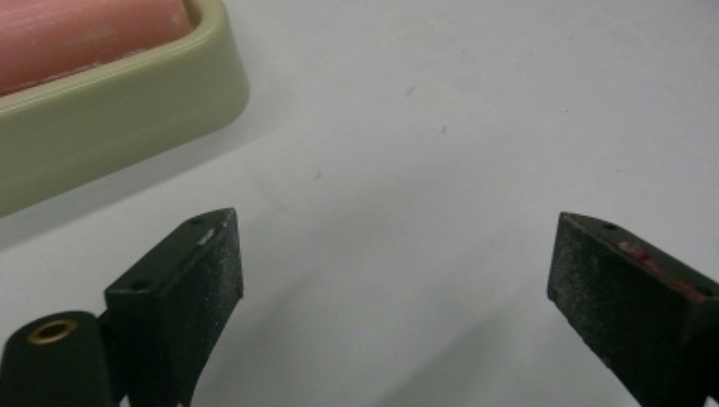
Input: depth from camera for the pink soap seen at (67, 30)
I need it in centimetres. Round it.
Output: 10
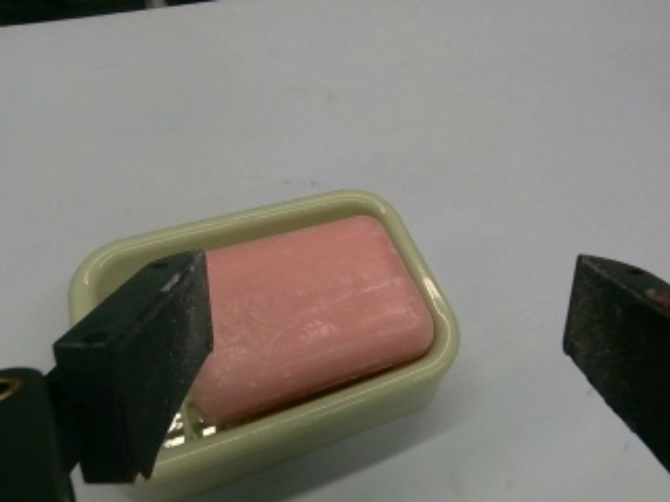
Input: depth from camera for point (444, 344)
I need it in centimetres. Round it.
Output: 15
